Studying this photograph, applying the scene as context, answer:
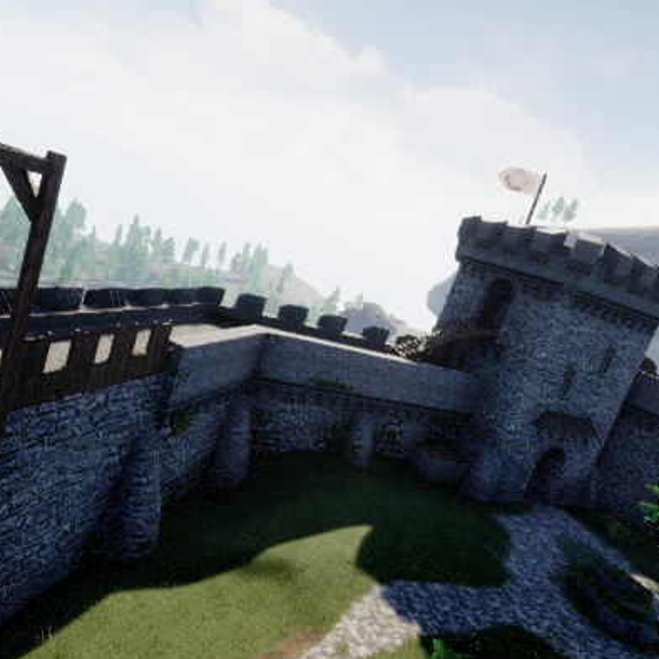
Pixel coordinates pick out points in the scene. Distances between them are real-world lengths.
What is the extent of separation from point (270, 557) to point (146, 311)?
12.3 meters

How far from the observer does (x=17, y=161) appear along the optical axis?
402 inches

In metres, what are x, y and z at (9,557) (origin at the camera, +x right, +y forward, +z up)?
(-10.01, 16.04, -7.14)

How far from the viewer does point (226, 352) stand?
80.5 ft

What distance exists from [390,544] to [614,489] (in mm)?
25996

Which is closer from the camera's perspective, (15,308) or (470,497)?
(15,308)

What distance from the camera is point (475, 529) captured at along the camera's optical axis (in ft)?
96.6

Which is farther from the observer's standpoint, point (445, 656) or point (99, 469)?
point (99, 469)

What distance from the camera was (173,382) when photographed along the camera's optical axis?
21.0 m

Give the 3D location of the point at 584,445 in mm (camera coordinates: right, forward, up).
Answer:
(17658, 38538, -8169)

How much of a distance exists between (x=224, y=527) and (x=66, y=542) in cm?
772

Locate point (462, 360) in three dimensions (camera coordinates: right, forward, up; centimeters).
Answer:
(883, 3664, -214)

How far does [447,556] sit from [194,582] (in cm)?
1190

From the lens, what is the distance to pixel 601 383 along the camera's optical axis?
122 feet

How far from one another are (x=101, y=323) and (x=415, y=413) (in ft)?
70.0

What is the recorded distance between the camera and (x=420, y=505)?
1193 inches

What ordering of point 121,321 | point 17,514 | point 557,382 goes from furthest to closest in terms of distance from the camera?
point 557,382, point 121,321, point 17,514

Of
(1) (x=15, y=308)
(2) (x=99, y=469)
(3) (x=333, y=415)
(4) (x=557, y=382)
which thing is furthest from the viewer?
(4) (x=557, y=382)

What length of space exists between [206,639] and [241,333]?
43.5 feet

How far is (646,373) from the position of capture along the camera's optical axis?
138 ft

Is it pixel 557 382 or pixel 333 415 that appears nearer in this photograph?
pixel 333 415

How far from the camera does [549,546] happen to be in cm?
3101

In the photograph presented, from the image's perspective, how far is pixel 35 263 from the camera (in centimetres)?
1146
